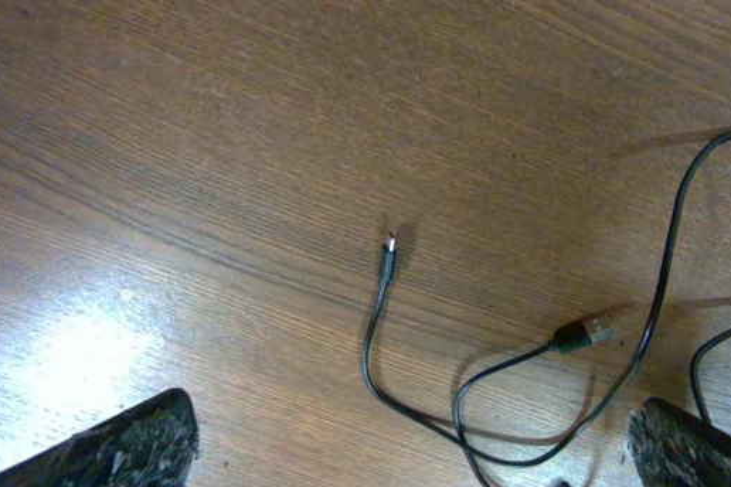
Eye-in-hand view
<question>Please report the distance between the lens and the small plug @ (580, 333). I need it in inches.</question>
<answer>10 inches</answer>
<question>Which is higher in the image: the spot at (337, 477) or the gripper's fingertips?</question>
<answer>the gripper's fingertips</answer>
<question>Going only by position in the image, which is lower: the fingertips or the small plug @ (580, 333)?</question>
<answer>the fingertips</answer>
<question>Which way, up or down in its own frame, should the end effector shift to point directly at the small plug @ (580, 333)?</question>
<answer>down</answer>
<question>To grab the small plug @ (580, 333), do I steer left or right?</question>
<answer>right</answer>
